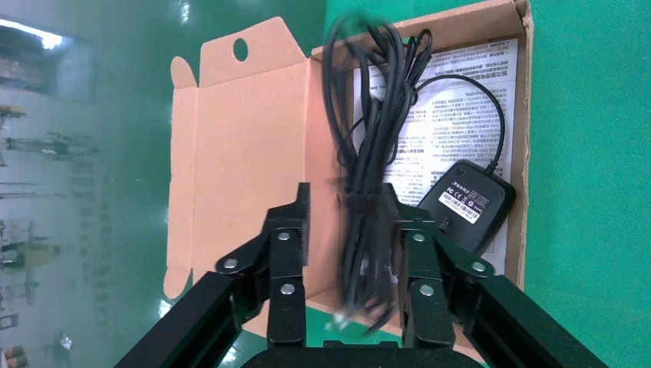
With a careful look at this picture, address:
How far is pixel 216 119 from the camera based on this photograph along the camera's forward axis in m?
0.389

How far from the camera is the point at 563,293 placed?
22.6 centimetres

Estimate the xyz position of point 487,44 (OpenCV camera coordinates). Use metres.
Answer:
(0.120, -0.108, 0.248)

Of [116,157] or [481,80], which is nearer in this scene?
[481,80]

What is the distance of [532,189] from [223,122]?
1.025ft

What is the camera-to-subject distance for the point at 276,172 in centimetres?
32.9

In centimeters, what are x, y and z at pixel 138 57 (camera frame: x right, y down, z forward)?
(-31.9, -22.3, 56.2)

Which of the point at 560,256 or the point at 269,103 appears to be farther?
the point at 269,103

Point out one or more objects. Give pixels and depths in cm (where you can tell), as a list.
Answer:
- printed paper sheet (454, 85): 26.3 cm
- data cable (369, 138)

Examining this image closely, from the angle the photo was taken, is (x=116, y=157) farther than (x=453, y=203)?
Yes

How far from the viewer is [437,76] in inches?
10.58

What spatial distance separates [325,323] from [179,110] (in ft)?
1.063

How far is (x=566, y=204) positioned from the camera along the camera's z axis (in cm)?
22.3

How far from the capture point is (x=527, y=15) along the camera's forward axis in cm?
20.3

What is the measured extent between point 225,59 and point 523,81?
303 millimetres

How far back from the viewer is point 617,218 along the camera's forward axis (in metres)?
0.208

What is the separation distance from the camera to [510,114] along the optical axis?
0.784ft

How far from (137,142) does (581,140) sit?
23.69 inches
